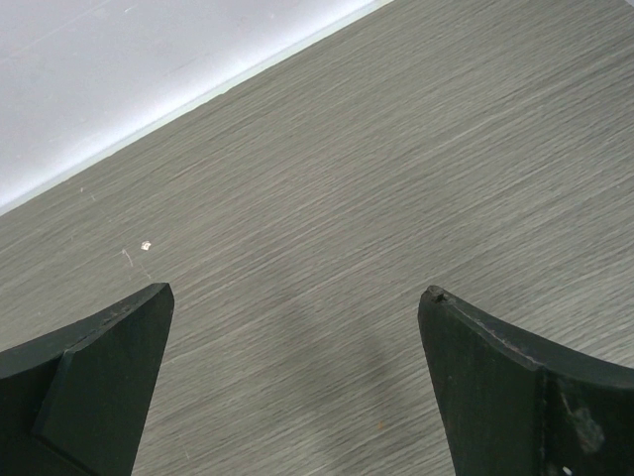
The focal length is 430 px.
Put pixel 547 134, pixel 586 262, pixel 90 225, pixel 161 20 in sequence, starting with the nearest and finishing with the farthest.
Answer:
1. pixel 586 262
2. pixel 547 134
3. pixel 161 20
4. pixel 90 225

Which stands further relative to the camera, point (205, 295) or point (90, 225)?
point (90, 225)

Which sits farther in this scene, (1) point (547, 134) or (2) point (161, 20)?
(2) point (161, 20)

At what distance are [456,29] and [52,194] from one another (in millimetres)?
366

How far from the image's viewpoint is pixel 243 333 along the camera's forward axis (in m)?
0.280

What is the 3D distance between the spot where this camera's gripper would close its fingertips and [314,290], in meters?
0.132

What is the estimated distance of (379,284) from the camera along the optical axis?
0.271m

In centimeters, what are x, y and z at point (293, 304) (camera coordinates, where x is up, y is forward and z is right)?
(-4.4, 27.9, -1.5)

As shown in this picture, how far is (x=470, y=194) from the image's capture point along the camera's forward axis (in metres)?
0.281

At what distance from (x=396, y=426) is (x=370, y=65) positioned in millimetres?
264

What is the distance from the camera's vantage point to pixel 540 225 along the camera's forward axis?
10.36 inches

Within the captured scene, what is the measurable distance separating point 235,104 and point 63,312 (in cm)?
21.5

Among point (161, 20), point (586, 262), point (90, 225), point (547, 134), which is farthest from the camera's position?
point (90, 225)

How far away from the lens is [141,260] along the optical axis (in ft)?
1.052

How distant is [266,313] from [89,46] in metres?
0.243

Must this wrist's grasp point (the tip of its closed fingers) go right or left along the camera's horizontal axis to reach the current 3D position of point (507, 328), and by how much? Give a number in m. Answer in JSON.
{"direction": "right", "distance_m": 0.054}

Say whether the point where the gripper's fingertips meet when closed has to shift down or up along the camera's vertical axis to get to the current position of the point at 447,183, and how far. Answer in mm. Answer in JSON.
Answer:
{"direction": "up", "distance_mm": 56}

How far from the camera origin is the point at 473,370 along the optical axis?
0.344 ft

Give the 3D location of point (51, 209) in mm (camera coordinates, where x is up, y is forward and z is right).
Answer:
(25, 364, -233)

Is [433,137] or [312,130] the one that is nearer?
[433,137]

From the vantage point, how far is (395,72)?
0.335 meters

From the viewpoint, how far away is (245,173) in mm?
330

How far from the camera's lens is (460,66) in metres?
0.322

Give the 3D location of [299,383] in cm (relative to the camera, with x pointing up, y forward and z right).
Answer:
(-8.8, 25.9, -1.1)

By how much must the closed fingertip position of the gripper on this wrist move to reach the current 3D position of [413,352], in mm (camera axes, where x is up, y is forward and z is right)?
(-47, 102, 65)

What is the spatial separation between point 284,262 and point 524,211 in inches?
6.12

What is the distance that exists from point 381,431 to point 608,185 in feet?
0.651
